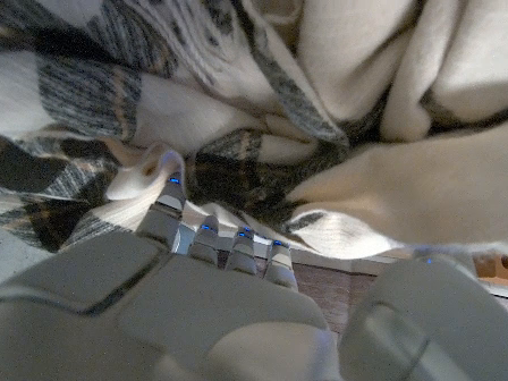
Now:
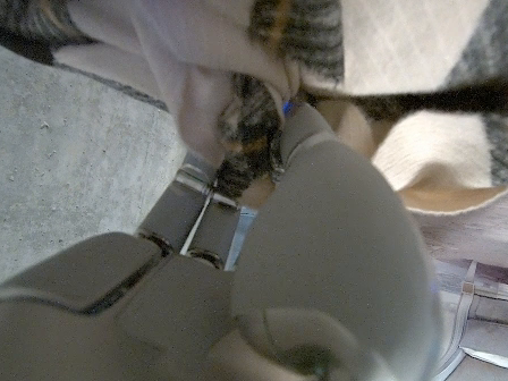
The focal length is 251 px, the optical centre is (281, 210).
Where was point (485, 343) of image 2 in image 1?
out of view
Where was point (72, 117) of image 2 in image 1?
[5, 238]
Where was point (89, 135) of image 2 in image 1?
[21, 254]
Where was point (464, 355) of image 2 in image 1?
out of view
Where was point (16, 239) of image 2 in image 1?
out of view
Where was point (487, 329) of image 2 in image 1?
out of view
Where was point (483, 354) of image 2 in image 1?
out of view
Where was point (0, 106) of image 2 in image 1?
out of view
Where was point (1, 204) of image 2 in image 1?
out of view
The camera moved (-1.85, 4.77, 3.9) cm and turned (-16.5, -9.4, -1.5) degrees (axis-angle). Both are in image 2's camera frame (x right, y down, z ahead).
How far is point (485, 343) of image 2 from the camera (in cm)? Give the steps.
Match in image 1: out of view, so can't triangulate
Estimated depth ≈ 58.4 cm
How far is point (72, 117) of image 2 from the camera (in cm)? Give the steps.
Match in image 1: (5, 238)
Lens distortion: small, but non-square pixels can throw off triangulation
Estimated depth ≈ 40.0 cm
